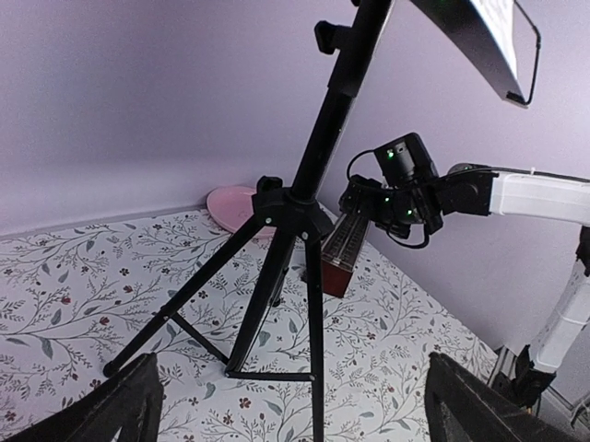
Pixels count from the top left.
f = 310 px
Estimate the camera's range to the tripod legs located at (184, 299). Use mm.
280
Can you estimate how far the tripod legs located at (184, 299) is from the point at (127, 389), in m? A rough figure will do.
0.22
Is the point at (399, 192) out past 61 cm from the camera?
No.
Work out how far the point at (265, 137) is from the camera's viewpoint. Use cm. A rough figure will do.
77
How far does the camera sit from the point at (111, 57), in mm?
422
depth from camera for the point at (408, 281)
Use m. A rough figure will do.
0.74
